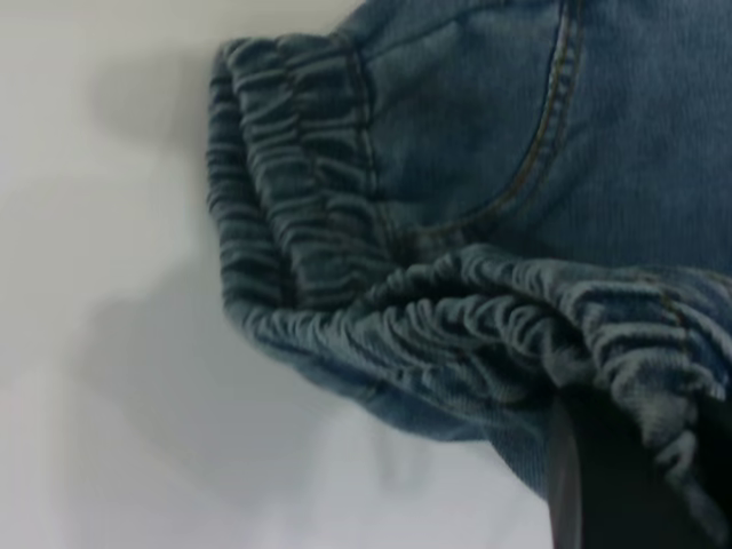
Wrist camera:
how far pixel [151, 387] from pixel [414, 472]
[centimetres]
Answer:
10.6 cm
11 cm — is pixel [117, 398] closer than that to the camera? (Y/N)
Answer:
N
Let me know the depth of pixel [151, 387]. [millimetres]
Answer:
253 mm
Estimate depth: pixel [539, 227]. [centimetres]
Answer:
27.8 cm
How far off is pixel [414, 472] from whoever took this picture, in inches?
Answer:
10.9 in
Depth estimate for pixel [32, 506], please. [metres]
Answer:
0.249 m
